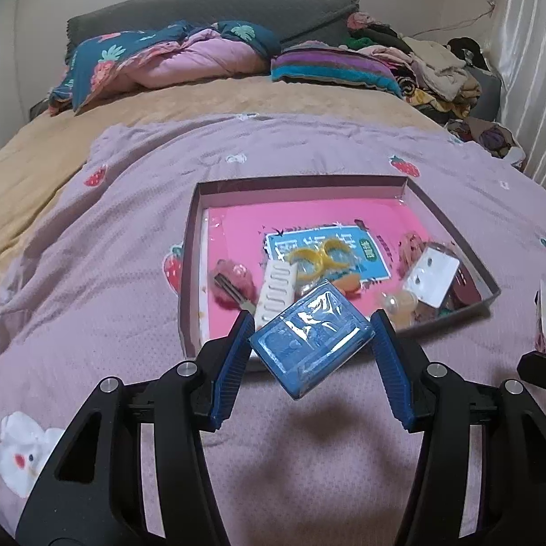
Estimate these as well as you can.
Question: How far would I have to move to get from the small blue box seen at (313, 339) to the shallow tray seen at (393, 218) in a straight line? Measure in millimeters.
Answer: 299

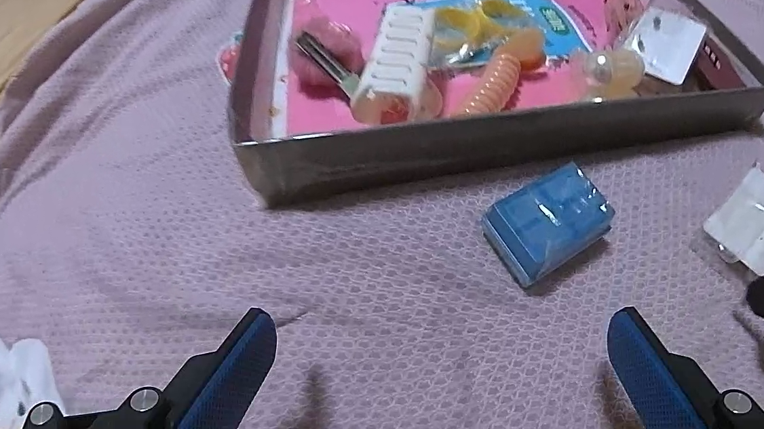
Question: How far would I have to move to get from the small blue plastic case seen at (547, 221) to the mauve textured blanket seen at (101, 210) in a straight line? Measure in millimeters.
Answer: 215

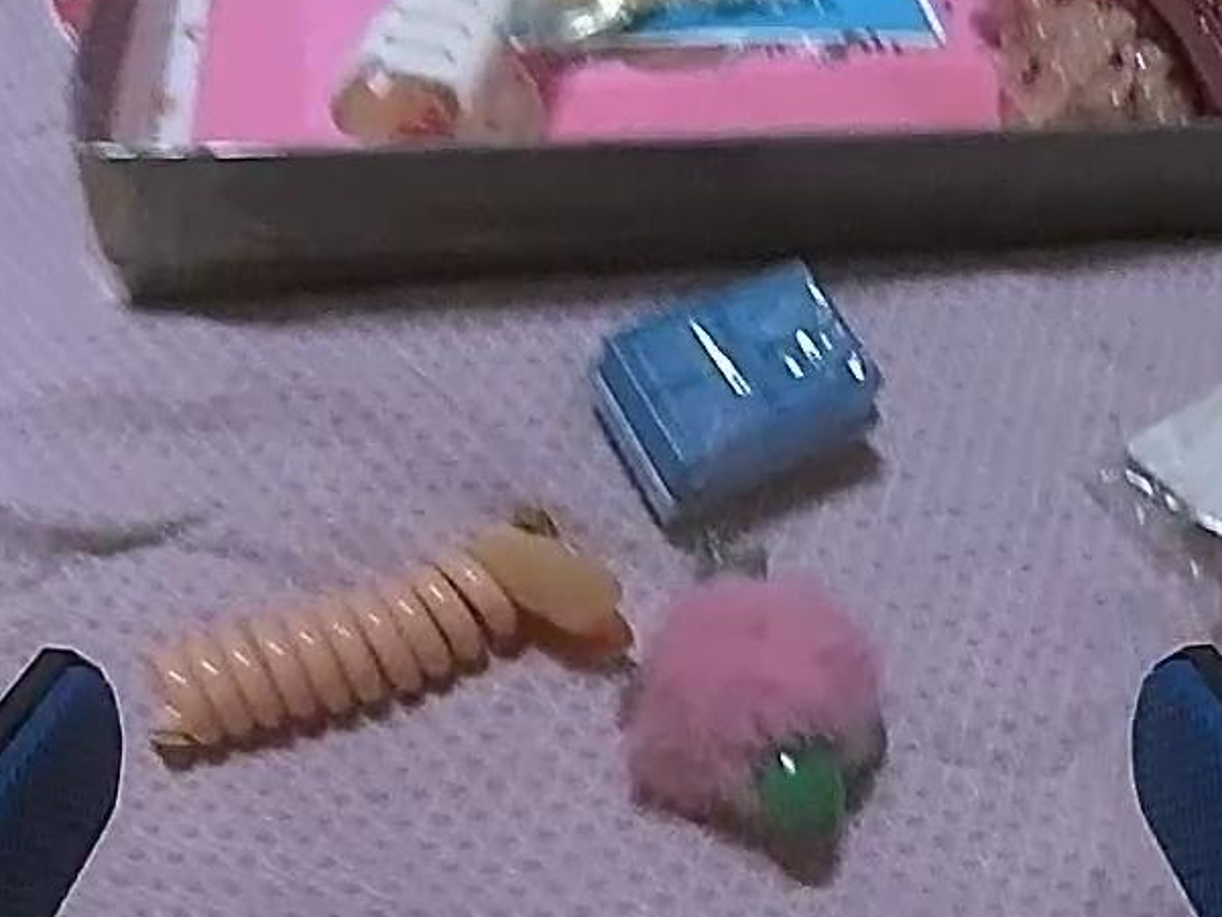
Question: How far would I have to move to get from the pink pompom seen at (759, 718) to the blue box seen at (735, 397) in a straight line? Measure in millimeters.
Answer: 62

